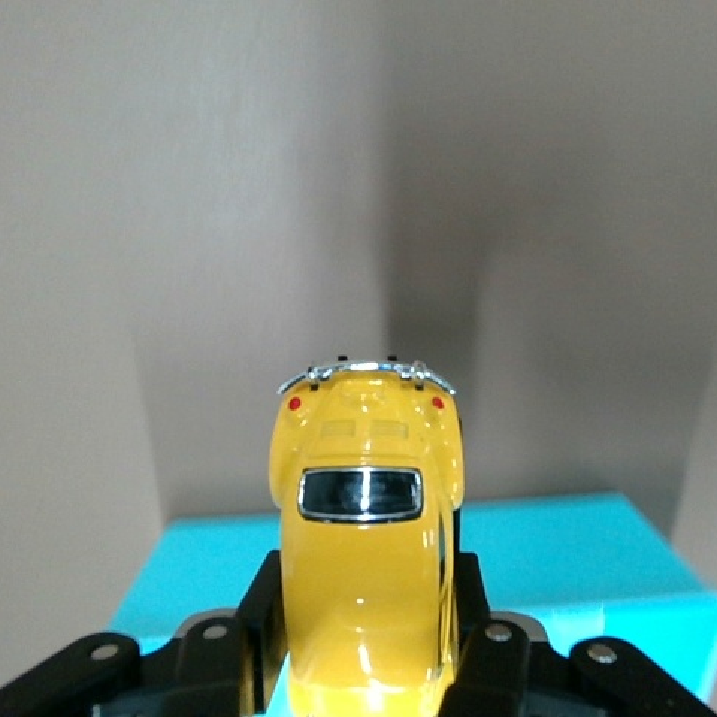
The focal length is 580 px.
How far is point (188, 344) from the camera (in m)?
0.30
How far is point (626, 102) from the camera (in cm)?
28.0
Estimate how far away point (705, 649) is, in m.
0.30
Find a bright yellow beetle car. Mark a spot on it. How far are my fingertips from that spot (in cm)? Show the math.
Where the fingertips would meet: pixel (371, 583), depth ≈ 16.4 cm
Bright yellow beetle car: pixel (368, 444), depth ≈ 12.0 cm
Forward = object depth - fingertip depth = 12.0 - 16.4 = -4.4 cm
Right of the fingertips ≈ 0.2 cm
Down from the fingertips ≈ -4.6 cm
Total distance = √(forward² + right² + down²) = √((-4.4)² + 0.2² + (-4.6)²) = 6.4 cm
